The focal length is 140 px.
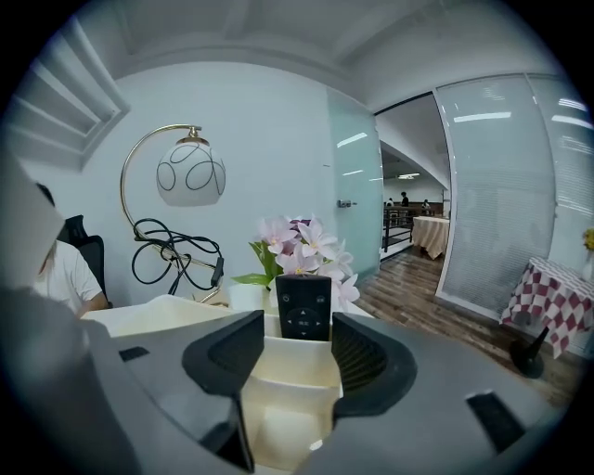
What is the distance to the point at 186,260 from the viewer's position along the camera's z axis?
0.222 meters

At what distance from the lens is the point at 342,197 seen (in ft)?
4.500

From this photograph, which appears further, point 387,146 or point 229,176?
point 387,146

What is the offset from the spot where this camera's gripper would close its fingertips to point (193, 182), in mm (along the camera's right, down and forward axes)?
(-151, -146, 69)

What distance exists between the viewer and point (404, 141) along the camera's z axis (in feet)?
6.297

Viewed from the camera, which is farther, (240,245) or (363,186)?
(363,186)

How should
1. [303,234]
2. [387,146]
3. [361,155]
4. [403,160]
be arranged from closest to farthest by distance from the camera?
[303,234], [361,155], [387,146], [403,160]

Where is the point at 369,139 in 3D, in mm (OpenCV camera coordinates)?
(921, -1323, 1431)

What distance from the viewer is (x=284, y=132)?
39.76 inches

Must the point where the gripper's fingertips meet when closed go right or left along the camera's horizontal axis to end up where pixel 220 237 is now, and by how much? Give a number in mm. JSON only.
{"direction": "left", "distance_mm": 556}

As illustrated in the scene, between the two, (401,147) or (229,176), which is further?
(401,147)

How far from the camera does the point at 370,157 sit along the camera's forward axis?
1472 millimetres

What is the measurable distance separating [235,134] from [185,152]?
3.339 feet

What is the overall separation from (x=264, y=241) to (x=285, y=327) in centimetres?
12.7

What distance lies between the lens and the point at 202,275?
899mm

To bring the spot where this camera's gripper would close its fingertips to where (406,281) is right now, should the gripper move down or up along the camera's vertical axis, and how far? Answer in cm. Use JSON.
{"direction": "down", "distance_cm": 44.4}

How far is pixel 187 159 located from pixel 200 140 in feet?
0.205

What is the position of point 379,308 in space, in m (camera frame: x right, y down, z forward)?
(0.793, 0.632, 1.181)

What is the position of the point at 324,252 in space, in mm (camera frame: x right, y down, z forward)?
(36, 13, 186)

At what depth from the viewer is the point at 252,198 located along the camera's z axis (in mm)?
1007

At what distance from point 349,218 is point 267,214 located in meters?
0.877

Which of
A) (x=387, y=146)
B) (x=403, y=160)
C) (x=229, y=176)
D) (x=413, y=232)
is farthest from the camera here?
(x=413, y=232)

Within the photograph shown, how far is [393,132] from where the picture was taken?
5.639ft

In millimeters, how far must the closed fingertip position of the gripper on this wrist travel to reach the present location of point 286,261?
72

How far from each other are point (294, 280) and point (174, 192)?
0.225m

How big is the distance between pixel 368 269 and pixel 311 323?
1910mm

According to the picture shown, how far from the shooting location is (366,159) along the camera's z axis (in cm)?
144.4
